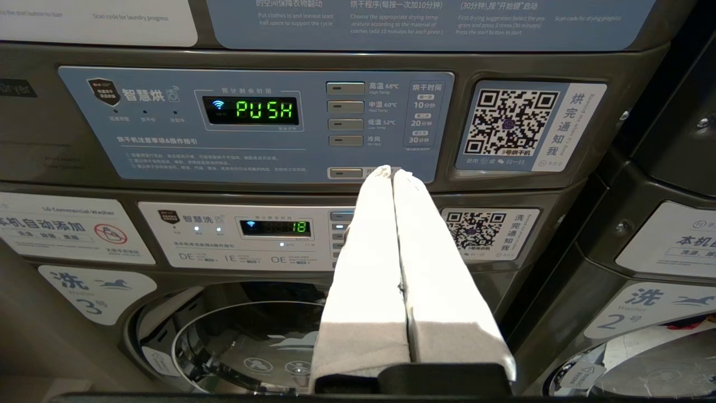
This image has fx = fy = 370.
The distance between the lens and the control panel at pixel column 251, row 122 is 11.1 inches.
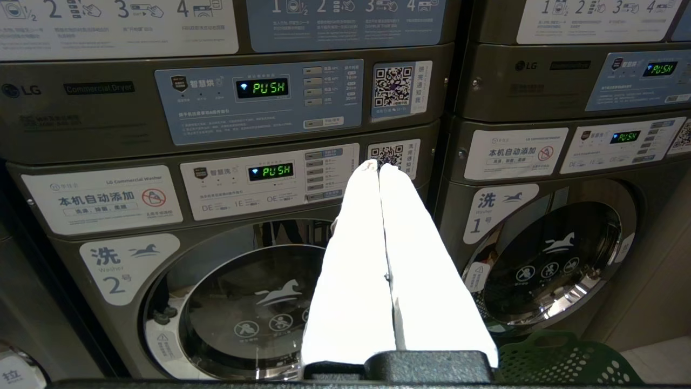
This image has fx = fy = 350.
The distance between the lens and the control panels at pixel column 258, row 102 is 19.6 inches.
